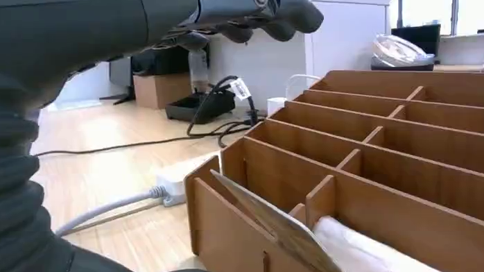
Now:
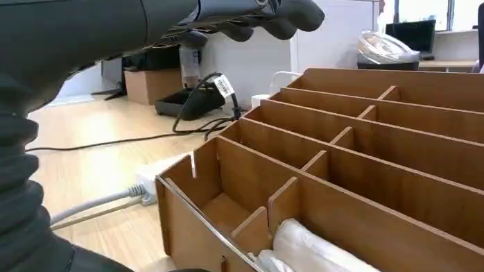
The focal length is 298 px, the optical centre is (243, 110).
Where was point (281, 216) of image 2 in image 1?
[317, 213]
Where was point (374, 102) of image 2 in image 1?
[403, 102]
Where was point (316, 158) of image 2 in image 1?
[350, 156]
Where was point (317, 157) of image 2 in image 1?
[351, 156]
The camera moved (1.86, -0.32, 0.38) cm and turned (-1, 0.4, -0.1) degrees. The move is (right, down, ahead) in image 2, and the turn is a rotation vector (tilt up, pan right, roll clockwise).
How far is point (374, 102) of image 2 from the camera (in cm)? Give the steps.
Same point in image 1: (403, 102)
Lens distortion: small
With the camera's turn undone = (403, 102) rotated by (1, -0.4, 0.1) degrees = (400, 97)
Shift in x = 400 - 374 = 26 px
Pixels from centre = 400 - 243 = 157 px
Depth = (focal length × move right - pixels from centre × move ahead) / shift = (298 × 1.86 - 157 × 0.38) / 26 = (554.28 - 59.66) / 26 = 494.62 / 26 = 19.0 cm
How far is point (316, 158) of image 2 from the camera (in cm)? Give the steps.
Same point in image 1: (350, 156)
Lens distortion: small
With the camera's turn undone = (350, 156) rotated by (1, -0.4, 0.1) degrees = (347, 151)
Shift in x = 347 - 316 = 31 px
Pixels from centre = 347 - 243 = 104 px
Depth = (focal length × move right - pixels from centre × move ahead) / shift = (298 × 1.86 - 104 × 0.38) / 31 = (554.28 - 39.52) / 31 = 514.76 / 31 = 16.6 cm
